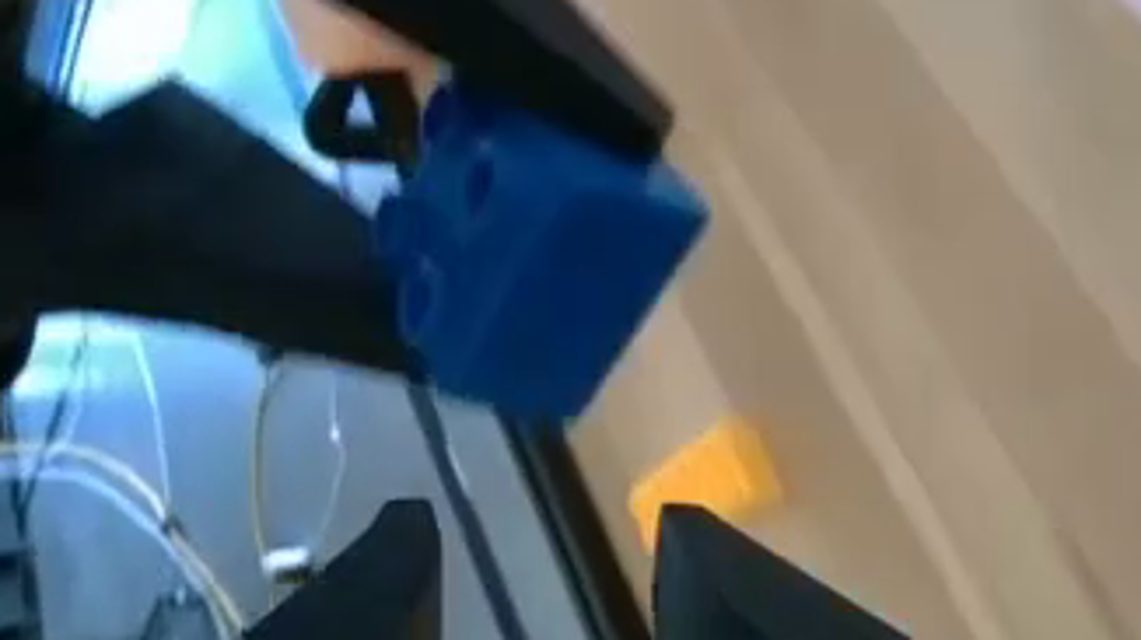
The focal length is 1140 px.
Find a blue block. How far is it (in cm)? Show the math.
Location: (533, 229)
Edge pixels: (455, 394), (577, 142)
Size in the image = sqrt((577 - 455)^2 + (394 - 142)^2) = 280 px
Actual size: about 3.2 cm
Depth = focal length * actual size / size in the image = 1140 * 3.2 / 280 = 13.0 cm
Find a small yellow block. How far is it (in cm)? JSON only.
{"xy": [712, 473], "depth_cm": 45.0}
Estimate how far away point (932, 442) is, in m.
0.387
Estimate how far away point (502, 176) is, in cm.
12.4
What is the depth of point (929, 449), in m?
0.389
